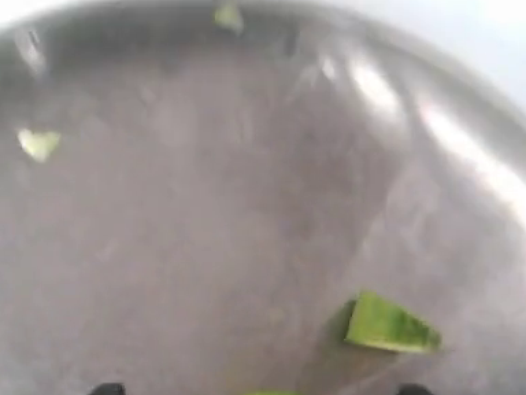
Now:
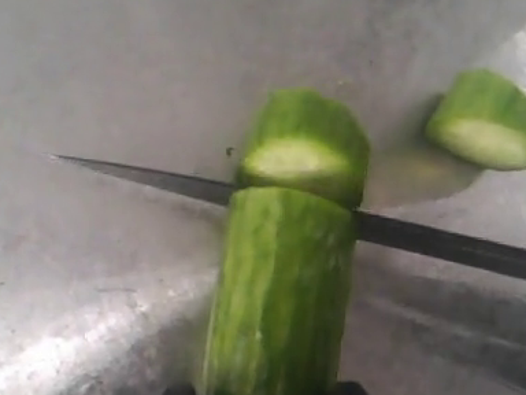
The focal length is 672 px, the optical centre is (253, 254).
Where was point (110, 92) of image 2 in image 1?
[95, 378]
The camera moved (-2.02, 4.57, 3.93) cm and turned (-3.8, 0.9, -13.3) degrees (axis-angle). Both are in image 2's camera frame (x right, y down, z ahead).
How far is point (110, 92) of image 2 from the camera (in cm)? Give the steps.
In image 1: (95, 378)
Lens distortion: small
Corrected for the turn = (95, 378) rotated by (3.8, -0.9, 13.3) degrees = (66, 293)
Parallax in y = 293 - 92 = 201 px
Pixels from centre = 293 - 254 = 39 px
Depth = (focal length * move down - pixels from centre * move ahead) / parallax = (672 * 4.57 - 39 * 3.93) / 201 = (3071.04 - 153.27) / 201 = 2917.77 / 201 = 14.5 cm
